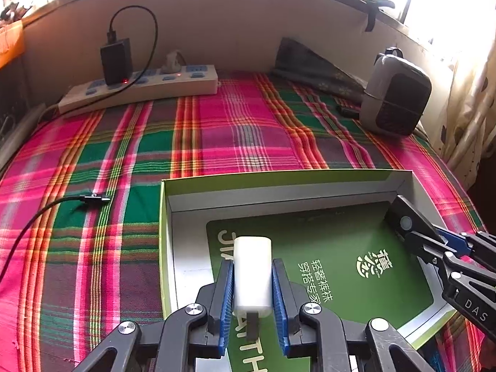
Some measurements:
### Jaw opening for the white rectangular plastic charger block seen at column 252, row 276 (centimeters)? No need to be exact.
Best guess: 2 centimeters.

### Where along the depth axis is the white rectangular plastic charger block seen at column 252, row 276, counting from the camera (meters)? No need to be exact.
It's about 0.10 meters away.

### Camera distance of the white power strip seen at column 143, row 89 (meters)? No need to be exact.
0.25 meters from the camera.

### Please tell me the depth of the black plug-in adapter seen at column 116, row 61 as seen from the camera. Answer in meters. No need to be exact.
Somewhere near 0.22 meters.

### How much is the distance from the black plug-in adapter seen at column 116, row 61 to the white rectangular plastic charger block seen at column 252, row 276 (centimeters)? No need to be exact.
~33 centimeters

